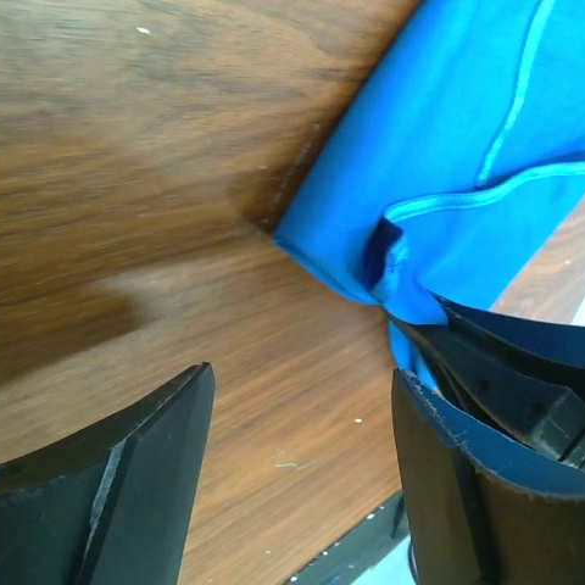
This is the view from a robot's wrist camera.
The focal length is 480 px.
Measured at the fingertips, my distance to the cloth @ 478,133 is 15.4 cm.
